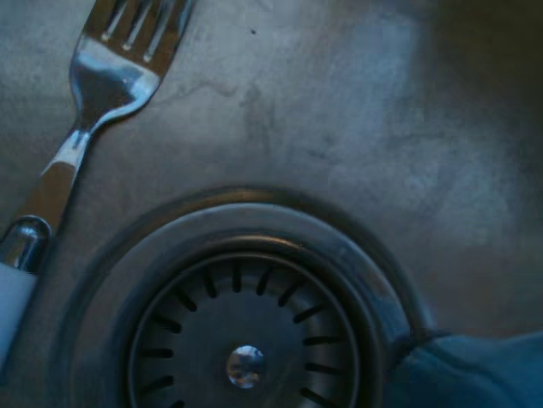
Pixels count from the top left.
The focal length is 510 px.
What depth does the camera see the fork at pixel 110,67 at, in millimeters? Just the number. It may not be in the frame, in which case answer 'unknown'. 191
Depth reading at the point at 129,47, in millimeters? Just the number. 191
